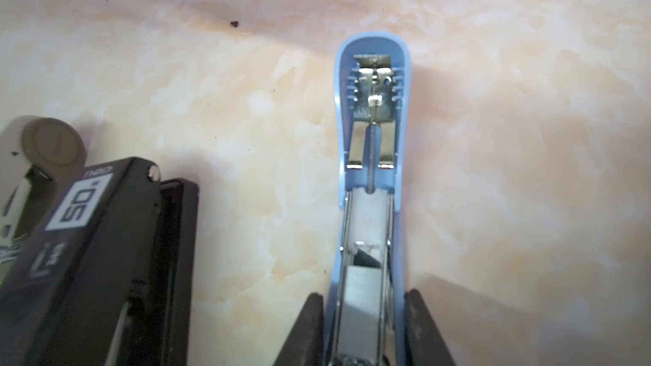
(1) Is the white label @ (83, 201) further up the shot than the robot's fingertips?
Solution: yes
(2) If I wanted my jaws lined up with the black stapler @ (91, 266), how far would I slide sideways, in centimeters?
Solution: left: 7.6 centimeters
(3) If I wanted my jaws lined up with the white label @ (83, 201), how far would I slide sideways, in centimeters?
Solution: left: 9.0 centimeters
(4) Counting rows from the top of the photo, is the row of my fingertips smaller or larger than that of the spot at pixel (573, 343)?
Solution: smaller
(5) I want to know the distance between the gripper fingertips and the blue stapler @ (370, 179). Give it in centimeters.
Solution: approx. 4.2 centimeters
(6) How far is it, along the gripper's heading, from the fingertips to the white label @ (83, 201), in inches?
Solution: approx. 0.6 inches
